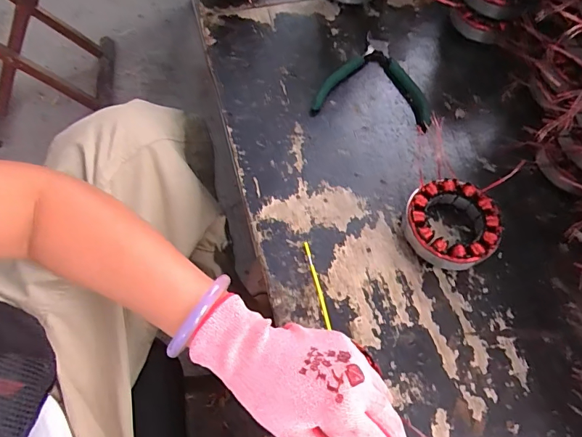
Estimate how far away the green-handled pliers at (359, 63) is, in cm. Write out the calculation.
Opposite edges: (348, 60), (426, 132)
True size across the view ≈ 12.6 cm
Size in pixels = √((426 - 348)² + (132 - 60)²) = 106 px
Focal length ≈ 420 px
Distance from the camera = focal length · true size / size in pixels = 420 · 12.6 / 106 = 49.9 cm
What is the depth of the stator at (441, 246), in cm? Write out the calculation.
Opposite edges: (402, 225), (502, 225)
True size across the view ≈ 9.6 cm
Size in pixels = 502 - 402 = 100 px
Distance from the camera = focal length · true size / size in pixels = 420 · 9.6 / 100 = 40.3 cm
